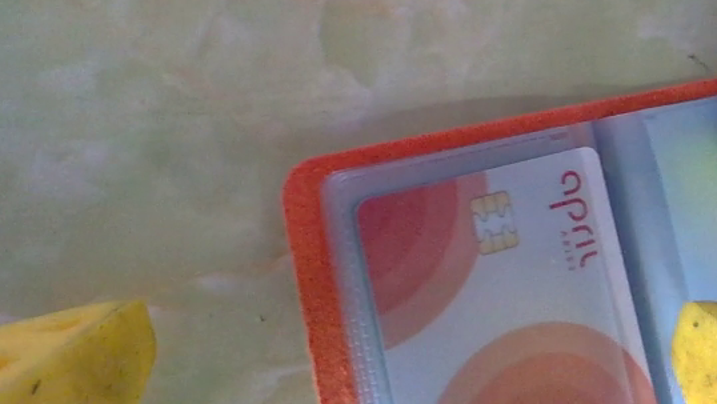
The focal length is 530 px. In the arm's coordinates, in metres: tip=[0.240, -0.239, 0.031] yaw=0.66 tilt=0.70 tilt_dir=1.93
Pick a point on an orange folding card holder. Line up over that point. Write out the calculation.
Orange folding card holder: pixel (303, 191)
Where the gripper would land: (399, 287)
Error right in the image ≈ -0.019 m
Error up in the image ≈ 0.019 m
Image right, in the arm's axes = (cos(yaw), sin(yaw)) = (cos(0.66), sin(0.66)) = (0.790, 0.613)
Image up, in the arm's axes = (-sin(yaw), cos(yaw)) = (-0.613, 0.790)
Move = error right × image right + error up × image up = -0.019 × (0.790, 0.613) + 0.019 × (-0.613, 0.790) = (-0.027, 0.003) m
Goal = tip + move = (0.240, -0.239) + (-0.027, 0.003) = (0.213, -0.236) m
Distance to move = √((-0.027)² + 0.003²) = 0.027 m
Already lined up (within 0.02 m)? 0.027 ≥ 0.02, so no
